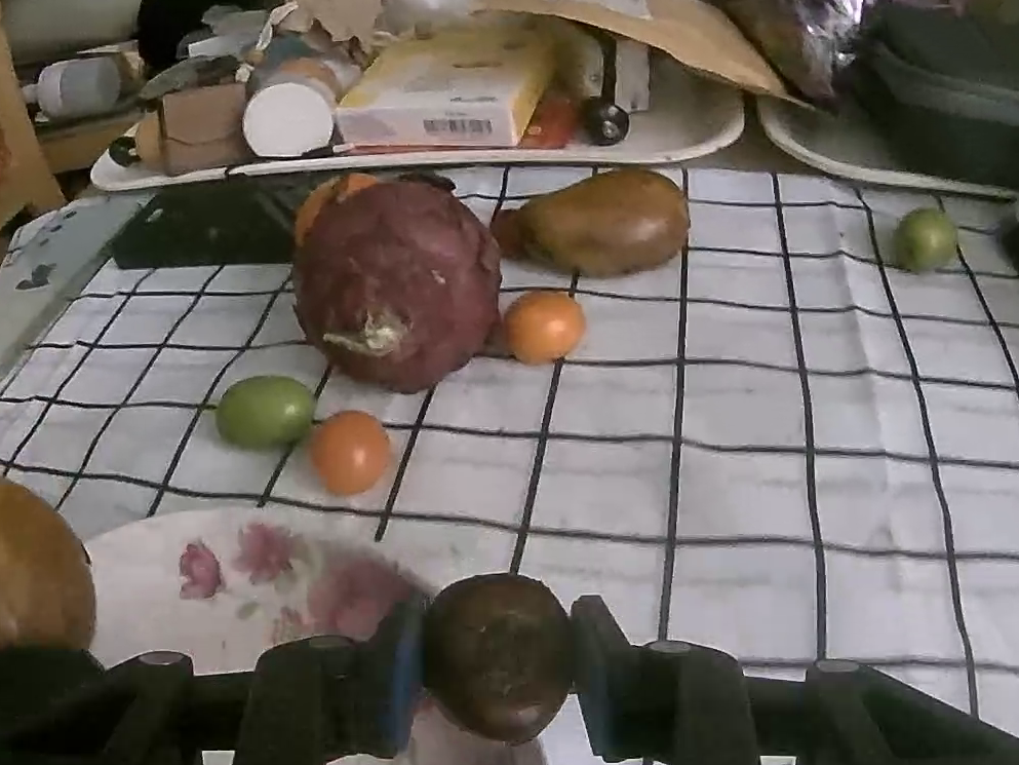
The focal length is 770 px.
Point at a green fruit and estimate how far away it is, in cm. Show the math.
Pixel: (265, 410)
Opposite edges: (265, 376), (265, 447)
Size in the image = 447 - 376 = 71 px
Real size ≈ 2.6 cm
Distance from the camera = focal length * real size / size in the image = 770 * 2.6 / 71 = 28.2 cm
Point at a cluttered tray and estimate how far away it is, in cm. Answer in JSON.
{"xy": [699, 117], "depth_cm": 40.8}
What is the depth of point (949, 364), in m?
0.27
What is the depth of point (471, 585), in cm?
14.3
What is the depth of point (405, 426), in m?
0.28
